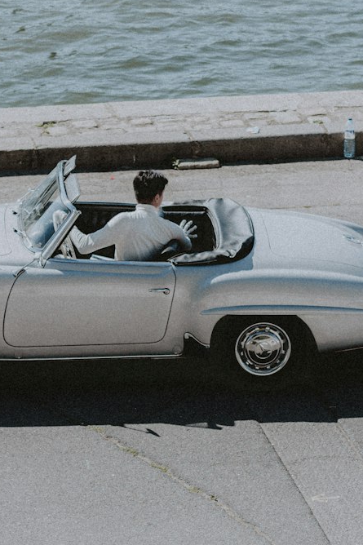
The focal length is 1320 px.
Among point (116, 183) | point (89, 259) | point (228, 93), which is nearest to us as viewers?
point (89, 259)

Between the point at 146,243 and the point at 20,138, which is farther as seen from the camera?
the point at 20,138

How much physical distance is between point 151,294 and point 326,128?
209 inches

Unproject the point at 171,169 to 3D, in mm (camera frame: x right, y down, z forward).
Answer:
(-93, -968, 12406)

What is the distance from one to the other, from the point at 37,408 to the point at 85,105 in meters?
6.35

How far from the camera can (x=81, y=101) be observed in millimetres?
18115

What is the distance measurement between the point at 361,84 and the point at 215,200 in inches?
406

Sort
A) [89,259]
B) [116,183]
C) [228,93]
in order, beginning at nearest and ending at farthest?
[89,259] < [116,183] < [228,93]

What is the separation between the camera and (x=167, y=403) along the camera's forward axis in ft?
26.5

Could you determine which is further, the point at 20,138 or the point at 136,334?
the point at 20,138

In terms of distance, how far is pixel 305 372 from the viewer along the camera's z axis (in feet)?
26.9

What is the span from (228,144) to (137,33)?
8.30 meters

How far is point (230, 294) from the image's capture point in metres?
7.95

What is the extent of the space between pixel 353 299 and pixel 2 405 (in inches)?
88.0

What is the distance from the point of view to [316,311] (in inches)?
316

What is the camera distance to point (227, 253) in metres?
8.13

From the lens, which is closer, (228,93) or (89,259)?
(89,259)

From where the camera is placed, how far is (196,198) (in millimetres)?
11358

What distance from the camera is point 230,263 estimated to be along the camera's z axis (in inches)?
319

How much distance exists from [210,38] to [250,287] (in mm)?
12663

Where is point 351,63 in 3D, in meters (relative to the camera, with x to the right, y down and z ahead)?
(2.47, -3.05, 19.40)

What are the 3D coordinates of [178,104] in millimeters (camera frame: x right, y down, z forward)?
(-35, -1757, 13877)

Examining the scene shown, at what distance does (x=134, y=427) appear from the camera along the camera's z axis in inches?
305
